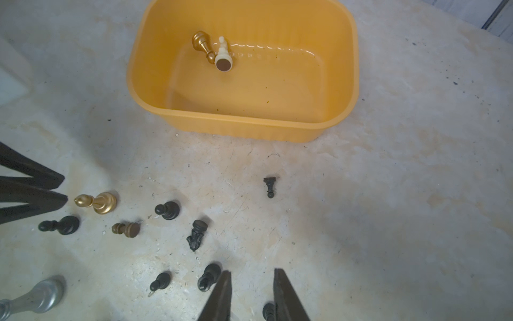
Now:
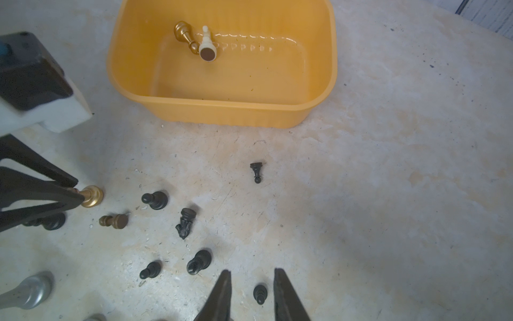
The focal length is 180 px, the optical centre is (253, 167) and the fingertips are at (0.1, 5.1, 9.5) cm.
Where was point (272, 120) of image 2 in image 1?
[288, 135]
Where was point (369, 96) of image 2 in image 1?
[388, 112]
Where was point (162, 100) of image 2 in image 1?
[178, 113]
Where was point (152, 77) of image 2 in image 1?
[169, 87]
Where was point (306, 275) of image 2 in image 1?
[318, 296]
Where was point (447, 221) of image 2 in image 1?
[468, 248]
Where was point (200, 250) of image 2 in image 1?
[210, 263]
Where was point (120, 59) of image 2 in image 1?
[139, 69]
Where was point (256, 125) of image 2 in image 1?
[270, 138]
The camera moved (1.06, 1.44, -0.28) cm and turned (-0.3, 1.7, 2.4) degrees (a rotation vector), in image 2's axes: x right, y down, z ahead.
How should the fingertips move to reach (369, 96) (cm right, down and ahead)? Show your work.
In image 1: (388, 112)
Lens distortion: small, but non-square pixels can throw off triangulation
Estimated depth ≈ 25.3 cm
Right of the camera ≈ 16.3 cm
Down from the camera ≈ -9.3 cm
From the fingertips = (right, down, depth) - fingertips = (16.3, -9.3, 25.3) - (0.1, 5.1, 9.5) = (16.2, -14.4, 15.8) cm
Is that point where the fingertips would close? no
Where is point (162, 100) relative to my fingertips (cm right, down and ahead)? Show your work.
In image 1: (178, 113)
Lens distortion: small, but non-square pixels can throw off triangulation
Estimated depth ≈ 17.9 cm
Right of the camera ≈ -9.1 cm
Down from the camera ≈ -6.2 cm
From the fingertips = (right, down, depth) - fingertips = (-9.1, -6.2, 17.9) - (0.1, 5.1, 9.5) = (-9.2, -11.3, 8.4) cm
Is that point where the fingertips would close? no
